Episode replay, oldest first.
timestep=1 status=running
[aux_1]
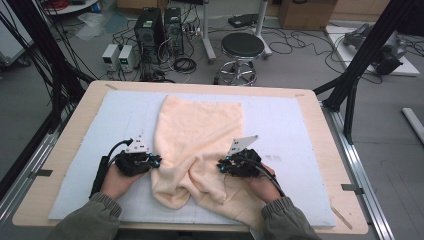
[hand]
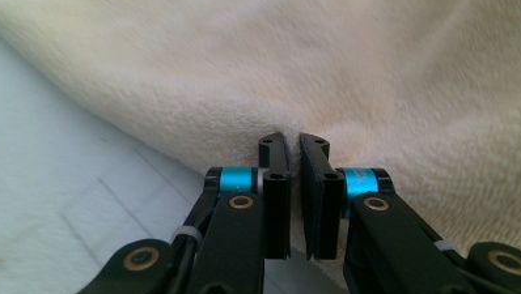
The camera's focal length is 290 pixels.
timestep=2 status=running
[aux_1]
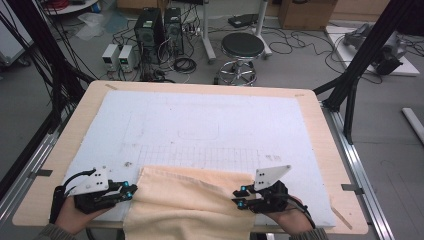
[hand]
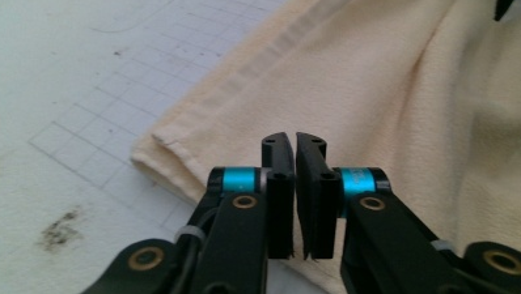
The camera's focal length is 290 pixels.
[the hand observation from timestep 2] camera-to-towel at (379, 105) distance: 7 in
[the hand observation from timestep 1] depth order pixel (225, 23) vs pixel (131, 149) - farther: pixel (225, 23)
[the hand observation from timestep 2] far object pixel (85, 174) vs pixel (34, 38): pixel (34, 38)
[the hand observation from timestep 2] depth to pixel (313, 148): 4 in
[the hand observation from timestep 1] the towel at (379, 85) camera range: 6 in
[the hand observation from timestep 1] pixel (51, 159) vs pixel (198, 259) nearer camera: pixel (198, 259)
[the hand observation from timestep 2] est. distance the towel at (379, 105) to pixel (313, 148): 4 in
